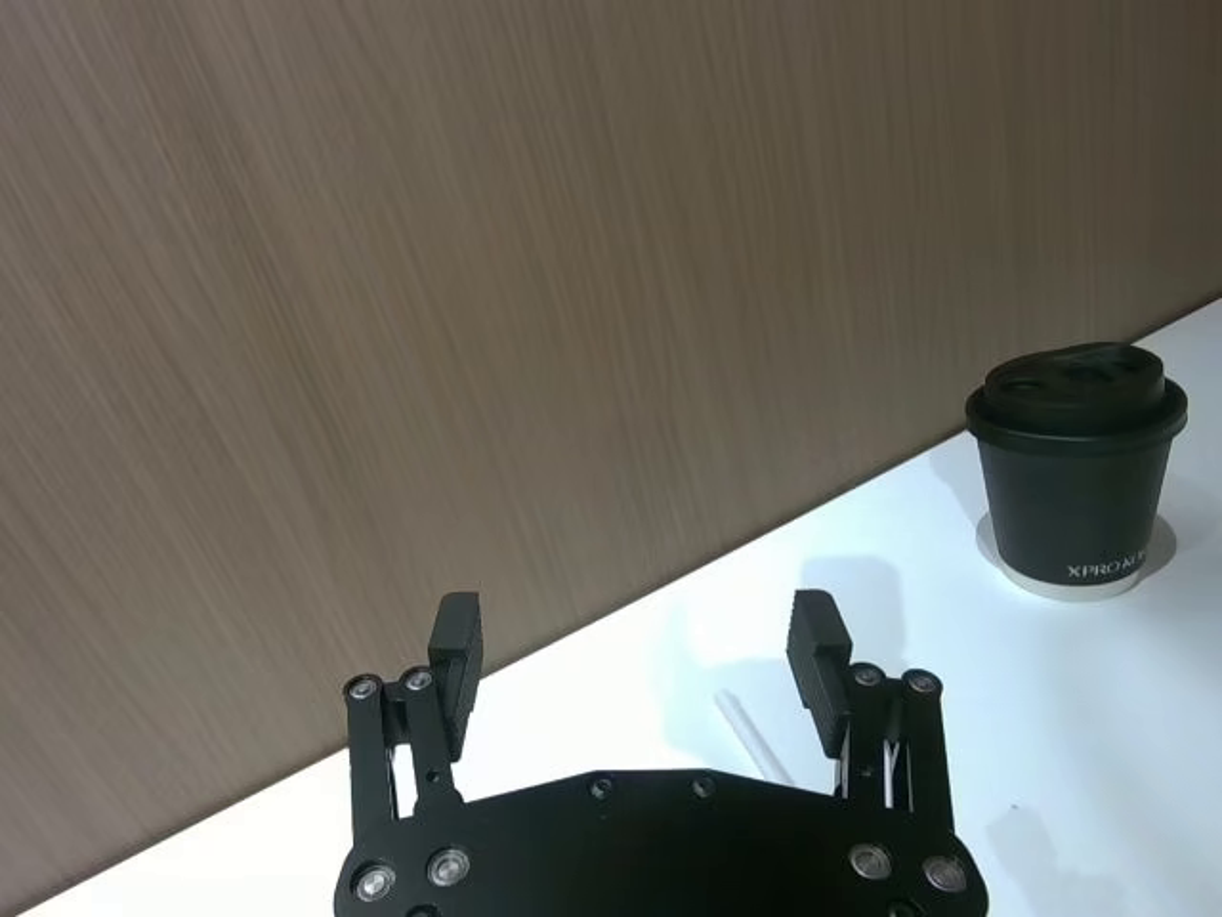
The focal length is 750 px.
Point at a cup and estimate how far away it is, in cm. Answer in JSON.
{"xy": [1075, 425], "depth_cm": 31.7}
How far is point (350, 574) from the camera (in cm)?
38.2
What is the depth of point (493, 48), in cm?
33.9
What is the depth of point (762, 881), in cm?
11.5
